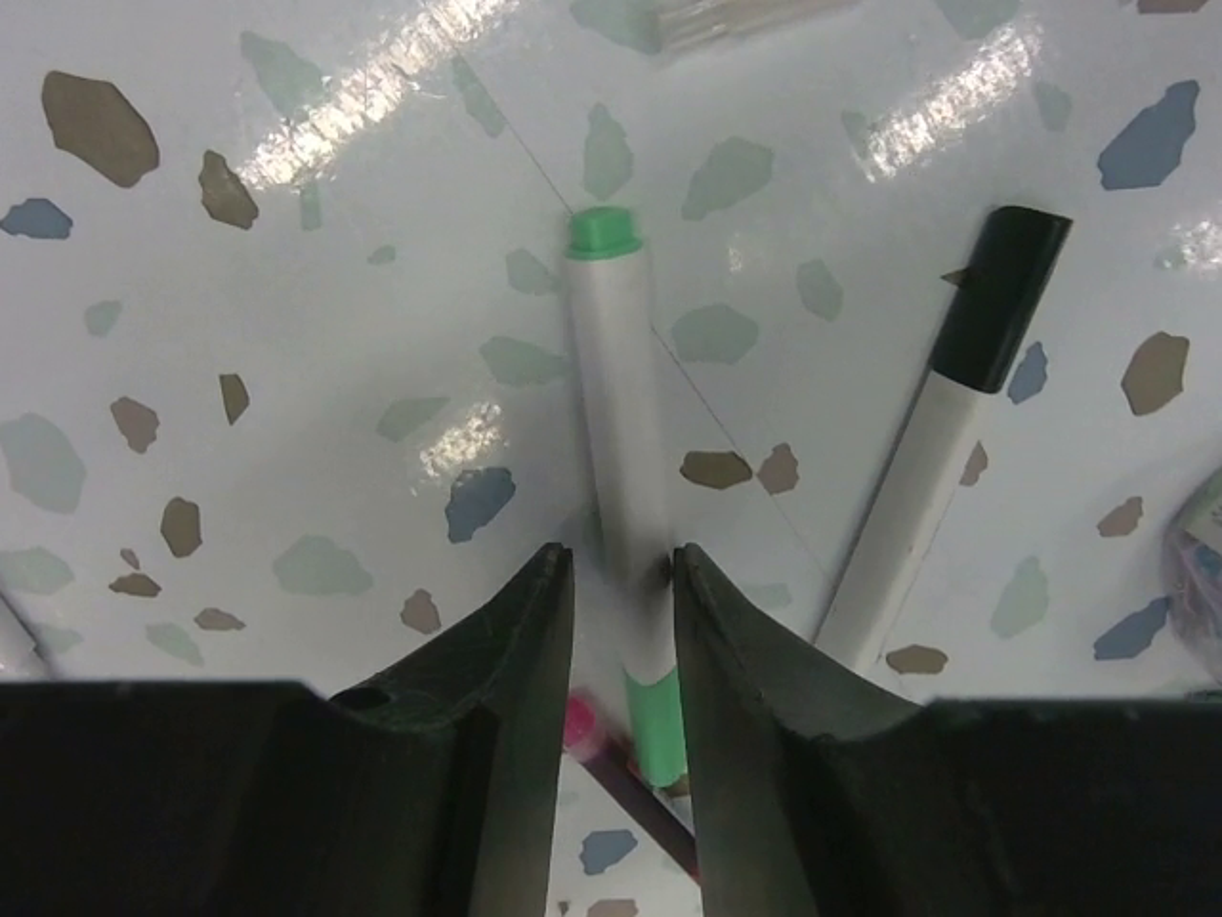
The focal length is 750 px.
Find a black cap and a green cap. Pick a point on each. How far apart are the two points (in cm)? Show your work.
Black cap: pixel (1020, 243), depth ~ 12.4 cm
Green cap: pixel (600, 234), depth ~ 12.4 cm
Gap across the image ~ 7.0 cm
Depth gap = 12.4 - 12.4 = 0.0 cm
Straight-line distance = sqrt(gap across the image**2 + depth gap**2) = sqrt(7.0**2 + 0.0**2) = 7.0 cm
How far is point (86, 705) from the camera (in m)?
0.033
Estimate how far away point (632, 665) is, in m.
0.160
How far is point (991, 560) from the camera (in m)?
0.156
